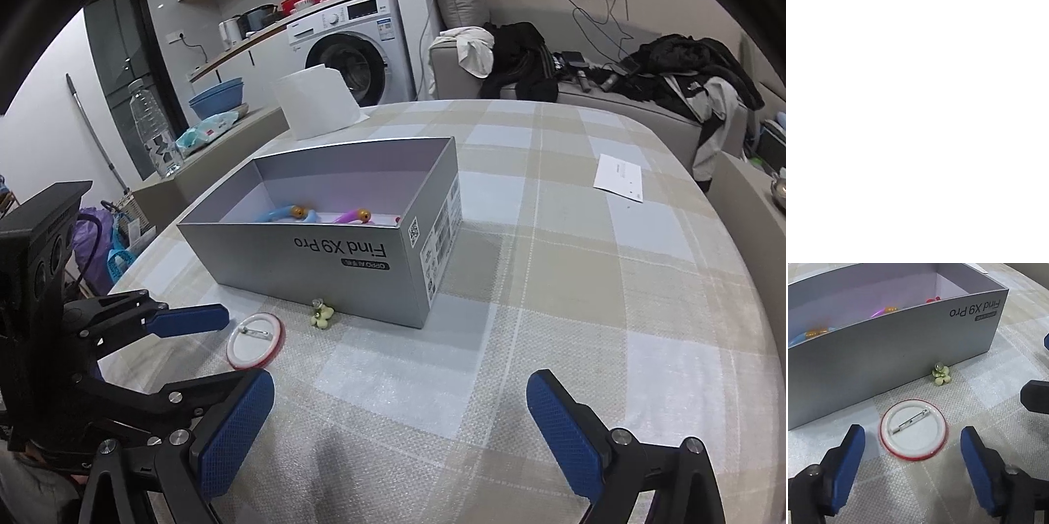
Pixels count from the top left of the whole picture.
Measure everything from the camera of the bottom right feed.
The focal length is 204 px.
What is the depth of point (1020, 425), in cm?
12.9
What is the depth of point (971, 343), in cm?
15.3
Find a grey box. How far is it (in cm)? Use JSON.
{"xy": [871, 357], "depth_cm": 11.4}
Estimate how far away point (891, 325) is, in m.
0.104
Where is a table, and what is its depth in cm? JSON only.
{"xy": [1026, 370], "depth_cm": 16.3}
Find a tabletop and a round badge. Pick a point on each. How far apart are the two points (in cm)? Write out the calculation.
Tabletop: pixel (977, 519), depth ≈ 9.1 cm
Round badge: pixel (913, 432), depth ≈ 12.5 cm
Gap in the image plane ≈ 5.8 cm
Depth gap = 12.5 - 9.1 = 3.4 cm
Distance = sqrt(gap in the image plane^2 + depth gap^2) = sqrt(5.8^2 + 3.4^2) = 6.7 cm
